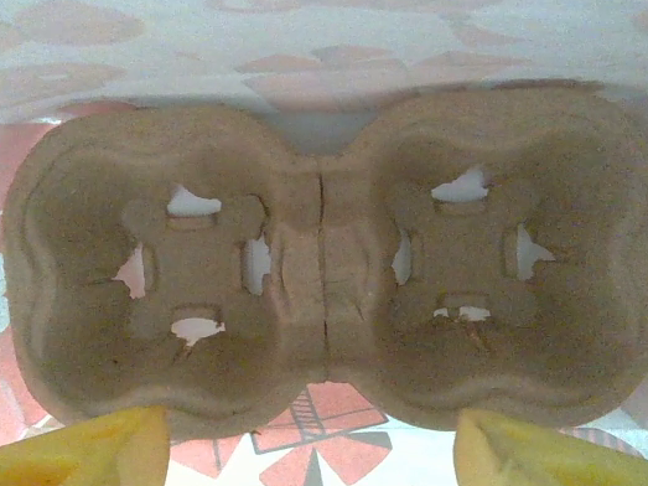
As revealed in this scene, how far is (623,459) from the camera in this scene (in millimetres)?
71

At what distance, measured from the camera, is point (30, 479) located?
0.07 meters

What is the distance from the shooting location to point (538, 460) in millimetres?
70

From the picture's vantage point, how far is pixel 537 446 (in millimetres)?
75

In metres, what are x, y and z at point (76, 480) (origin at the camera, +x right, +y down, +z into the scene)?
(-0.033, 0.032, 0.062)

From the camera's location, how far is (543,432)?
8.0 centimetres

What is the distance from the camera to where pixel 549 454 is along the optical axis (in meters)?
0.07

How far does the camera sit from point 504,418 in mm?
86

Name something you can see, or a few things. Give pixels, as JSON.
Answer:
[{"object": "brown pulp two-cup carrier", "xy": [333, 257]}]

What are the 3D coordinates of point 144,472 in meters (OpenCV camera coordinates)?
(-0.030, 0.039, 0.080)

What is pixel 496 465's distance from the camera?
75 millimetres
